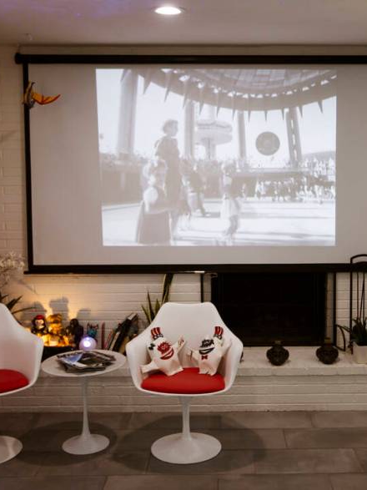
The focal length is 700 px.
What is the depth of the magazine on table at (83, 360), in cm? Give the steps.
Edges: (57, 361), (116, 361)
Real size: about 36.1 cm
Apparent size = 116 - 57 = 59 px
Depth = focal length * real size / apparent size = 700 * 36.1 / 59 = 428.3 cm
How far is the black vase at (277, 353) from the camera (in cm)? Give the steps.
Edges: (270, 345), (286, 362)
Real size: about 16.3 cm
Apparent size = sqrt((286 - 270)^2 + (362 - 345)^2) = 23 px
Depth = focal length * real size / apparent size = 700 * 16.3 / 23 = 496.1 cm
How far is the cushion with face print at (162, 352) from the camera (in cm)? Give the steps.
Edges: (159, 327), (159, 372)
Real size: about 27.6 cm
Apparent size = 372 - 327 = 45 px
Depth = focal length * real size / apparent size = 700 * 27.6 / 45 = 429.3 cm
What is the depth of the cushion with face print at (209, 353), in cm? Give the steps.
Edges: (191, 361), (225, 329)
Real size: about 28.8 cm
Apparent size = sqrt((225 - 191)^2 + (361 - 329)^2) = 47 px
Depth = focal length * real size / apparent size = 700 * 28.8 / 47 = 428.9 cm
